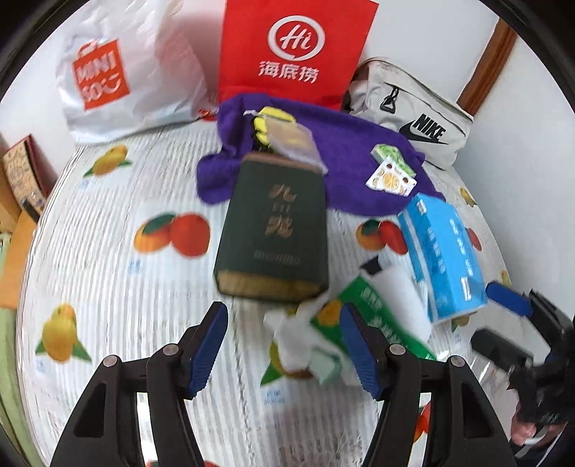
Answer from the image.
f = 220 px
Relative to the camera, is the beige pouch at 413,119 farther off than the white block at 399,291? yes
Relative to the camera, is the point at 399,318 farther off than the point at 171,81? no
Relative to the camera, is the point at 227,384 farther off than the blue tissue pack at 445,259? no
